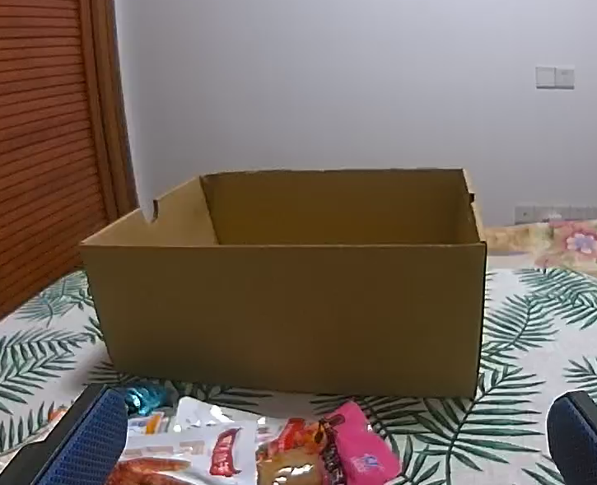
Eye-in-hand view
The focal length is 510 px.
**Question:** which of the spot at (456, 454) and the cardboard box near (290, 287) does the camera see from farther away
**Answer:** I think the cardboard box near (290, 287).

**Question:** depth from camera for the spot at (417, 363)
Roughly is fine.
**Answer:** 343 millimetres, roughly.

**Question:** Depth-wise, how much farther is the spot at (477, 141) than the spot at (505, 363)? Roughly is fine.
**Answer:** I'd say 1650 millimetres.

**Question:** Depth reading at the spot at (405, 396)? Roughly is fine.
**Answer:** Depth: 356 millimetres.

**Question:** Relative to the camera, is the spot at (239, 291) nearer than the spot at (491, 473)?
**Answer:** no

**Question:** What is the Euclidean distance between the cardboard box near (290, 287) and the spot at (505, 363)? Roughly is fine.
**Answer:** About 191 millimetres apart.

